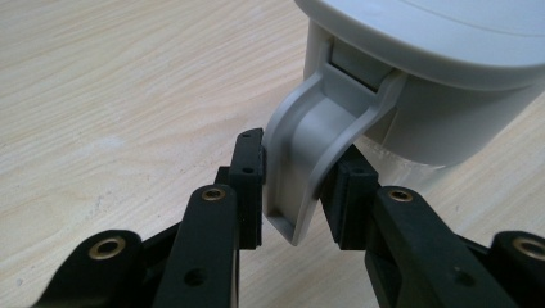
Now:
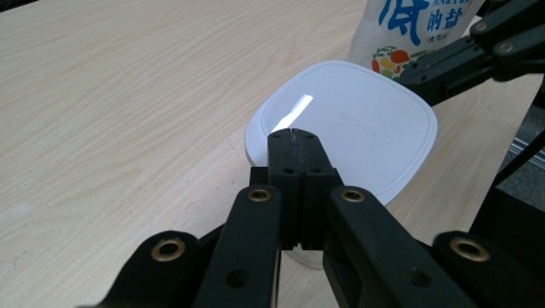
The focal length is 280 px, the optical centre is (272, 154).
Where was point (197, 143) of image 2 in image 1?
hidden
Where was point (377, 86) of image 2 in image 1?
out of view
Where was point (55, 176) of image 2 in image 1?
[149, 111]
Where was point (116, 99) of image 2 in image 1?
[222, 33]
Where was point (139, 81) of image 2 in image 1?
[250, 15]
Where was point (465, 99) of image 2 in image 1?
out of view
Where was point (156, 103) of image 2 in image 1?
[269, 42]
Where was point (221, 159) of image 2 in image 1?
hidden
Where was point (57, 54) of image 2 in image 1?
out of view
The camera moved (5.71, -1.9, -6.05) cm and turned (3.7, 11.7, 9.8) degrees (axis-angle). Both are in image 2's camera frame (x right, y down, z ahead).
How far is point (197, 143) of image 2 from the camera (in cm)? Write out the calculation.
Match in image 1: hidden, so can't triangulate
Depth by eye ≈ 26.5 cm
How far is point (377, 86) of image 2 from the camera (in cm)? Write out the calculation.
Match in image 1: out of view, so can't triangulate
Depth by eye ≈ 13.5 cm
